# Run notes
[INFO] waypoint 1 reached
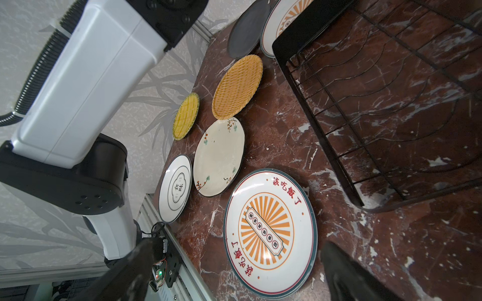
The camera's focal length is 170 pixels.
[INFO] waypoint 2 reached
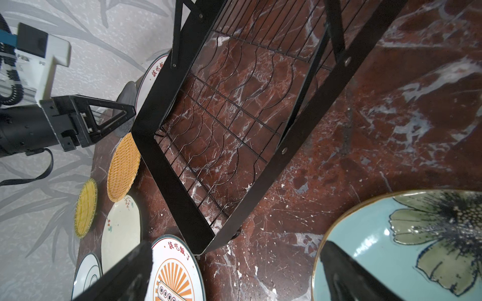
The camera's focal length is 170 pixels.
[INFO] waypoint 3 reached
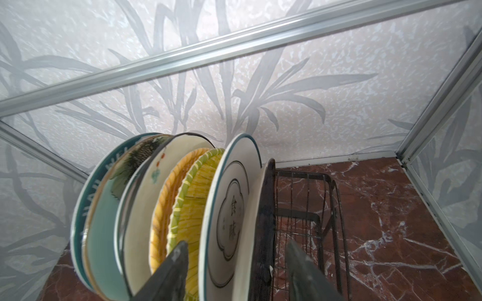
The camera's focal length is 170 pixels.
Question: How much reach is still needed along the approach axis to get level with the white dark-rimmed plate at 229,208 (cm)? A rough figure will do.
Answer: That'd be 9 cm.

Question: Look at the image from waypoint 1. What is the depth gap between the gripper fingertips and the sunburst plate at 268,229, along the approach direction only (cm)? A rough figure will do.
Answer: The sunburst plate at 268,229 is 14 cm ahead.

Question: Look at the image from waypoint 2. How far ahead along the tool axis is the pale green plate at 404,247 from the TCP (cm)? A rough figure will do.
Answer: Something like 3 cm.

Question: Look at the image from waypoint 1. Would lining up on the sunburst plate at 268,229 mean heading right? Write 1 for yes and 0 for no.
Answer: 1

